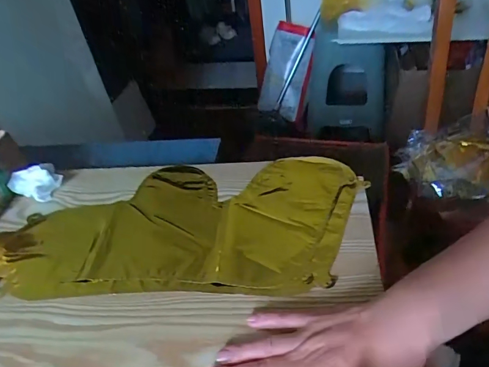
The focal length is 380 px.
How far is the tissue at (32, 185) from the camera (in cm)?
51.7
